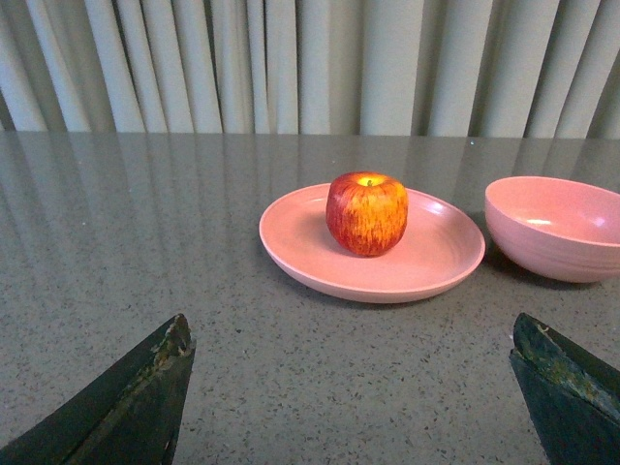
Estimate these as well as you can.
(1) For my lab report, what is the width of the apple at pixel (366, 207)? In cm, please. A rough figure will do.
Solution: I'd put it at 7 cm.
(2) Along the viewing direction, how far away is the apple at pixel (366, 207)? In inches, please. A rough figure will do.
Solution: Maybe 12 in.
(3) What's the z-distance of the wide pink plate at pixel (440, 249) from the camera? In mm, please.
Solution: Depth: 349 mm.
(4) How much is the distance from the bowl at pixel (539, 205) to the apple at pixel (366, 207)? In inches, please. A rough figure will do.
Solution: Just about 8 in.
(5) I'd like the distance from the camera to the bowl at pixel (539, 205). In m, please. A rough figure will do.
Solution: 0.38 m.
